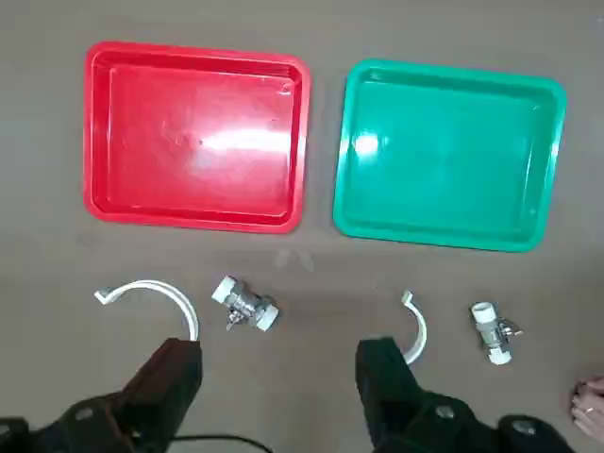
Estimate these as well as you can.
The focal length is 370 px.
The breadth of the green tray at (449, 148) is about 330 mm.
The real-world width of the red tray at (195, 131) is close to 329 mm.
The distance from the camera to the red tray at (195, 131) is 568 mm.
